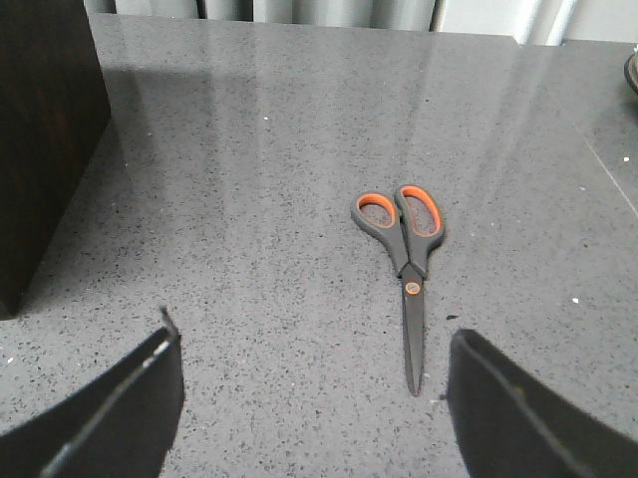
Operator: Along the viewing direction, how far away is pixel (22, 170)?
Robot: 32.8 cm
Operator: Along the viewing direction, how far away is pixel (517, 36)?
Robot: 68.3 cm
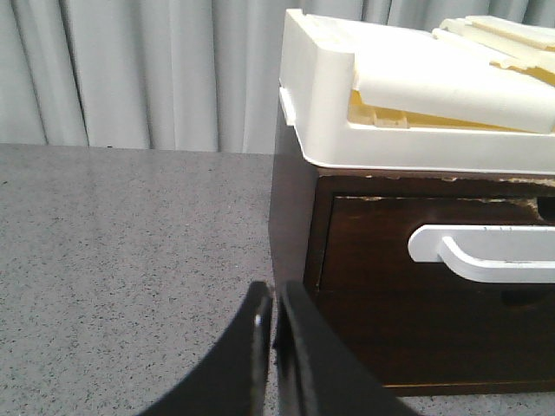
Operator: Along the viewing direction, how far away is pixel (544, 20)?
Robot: 72.2 cm
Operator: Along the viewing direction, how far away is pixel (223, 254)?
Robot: 53.2 cm
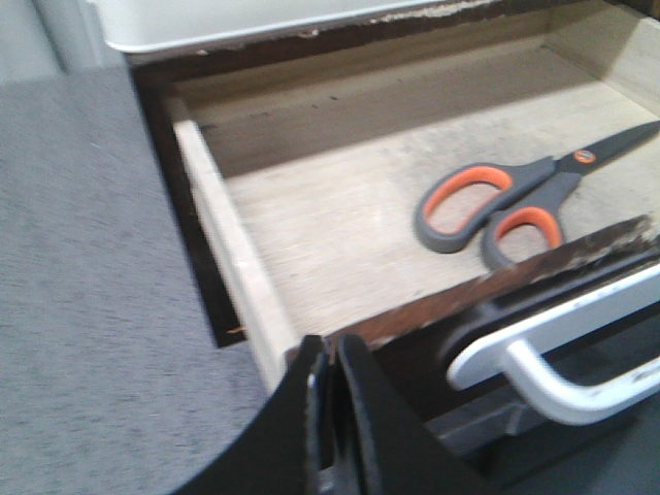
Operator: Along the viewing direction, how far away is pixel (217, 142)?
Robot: 32.1 cm
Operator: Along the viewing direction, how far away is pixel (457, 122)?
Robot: 35.0 cm
